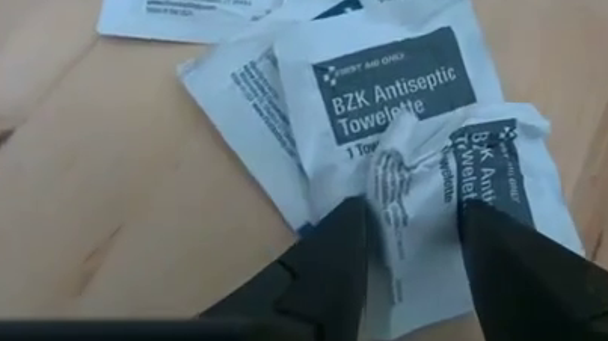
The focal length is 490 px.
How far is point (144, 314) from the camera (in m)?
0.10
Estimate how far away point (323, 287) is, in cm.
6.6
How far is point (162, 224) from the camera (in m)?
0.10
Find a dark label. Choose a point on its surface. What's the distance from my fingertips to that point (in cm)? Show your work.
Where the fingertips would meet: at (419, 218), depth ≈ 10.9 cm
Dark label: at (393, 79), depth ≈ 11.5 cm
Ahead = object depth - fingertip depth = 11.5 - 10.9 = 0.6 cm
Right of the fingertips ≈ -0.6 cm
Down from the fingertips ≈ -3.2 cm
Total distance = √(ahead² + right² + down²) = √(0.6² + (-0.6)² + (-3.2)²) = 3.3 cm
